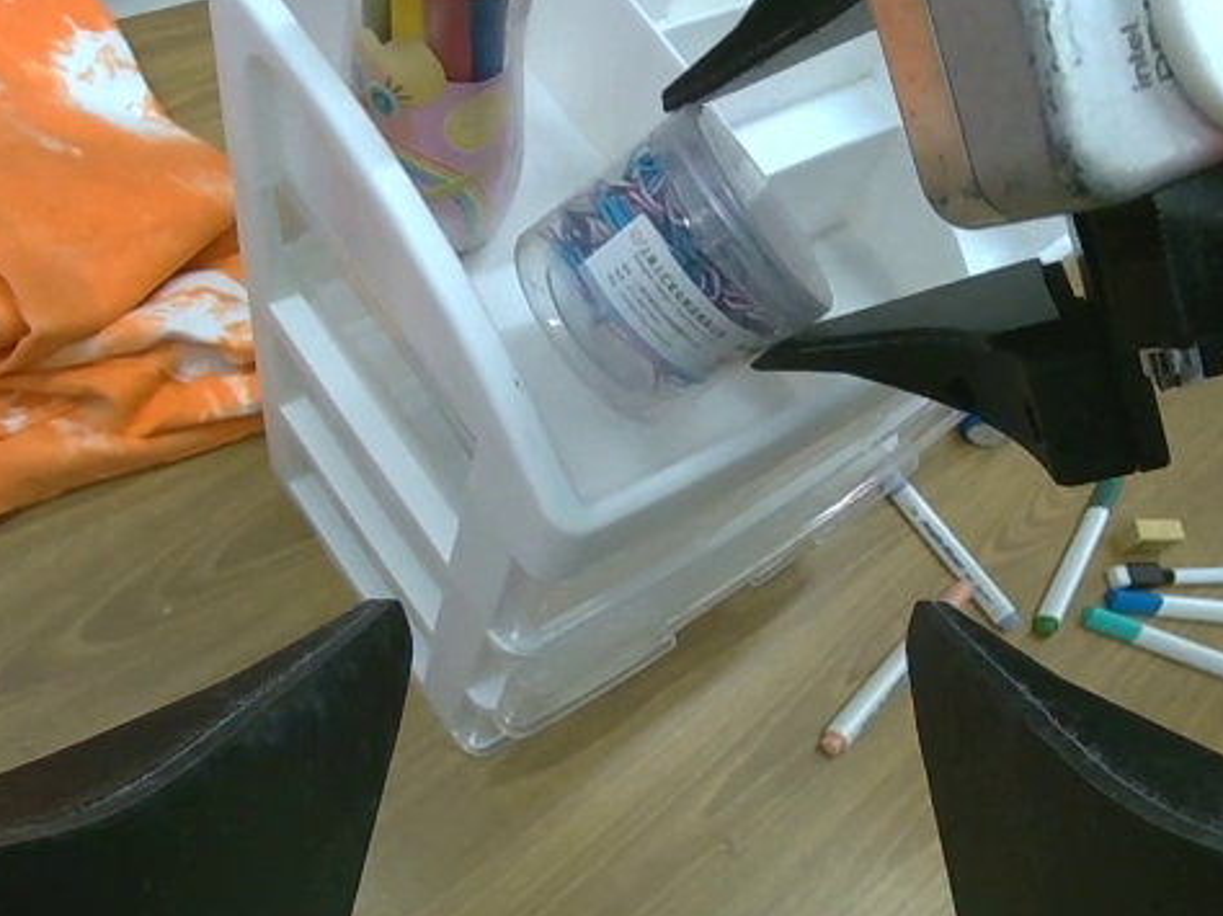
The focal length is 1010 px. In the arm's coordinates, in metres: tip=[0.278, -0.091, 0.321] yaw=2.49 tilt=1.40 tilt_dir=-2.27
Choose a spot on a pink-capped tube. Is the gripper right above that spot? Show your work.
Pink-capped tube: pixel (450, 24)
Going straight down, the gripper lands at: (480, 906)
Error right in the picture ≈ -0.046 m
Error up in the picture ≈ 0.139 m
Picture right, in the arm's axes = (cos(yaw), sin(yaw)) = (cos(2.49), sin(2.49)) = (-0.795, 0.606)
Picture up, in the arm's axes = (-sin(yaw), cos(yaw)) = (-0.606, -0.795)
Move = error right × picture right + error up × picture up = -0.046 × (-0.795, 0.606) + 0.139 × (-0.606, -0.795) = (-0.048, -0.138) m
Target = tip + move = (0.278, -0.091) + (-0.048, -0.138) = (0.230, -0.229) m
Length of the move = √((-0.048)² + (-0.138)²) = 0.146 m
Lined up (within 0.02 m)? 0.146 ≥ 0.02, so no
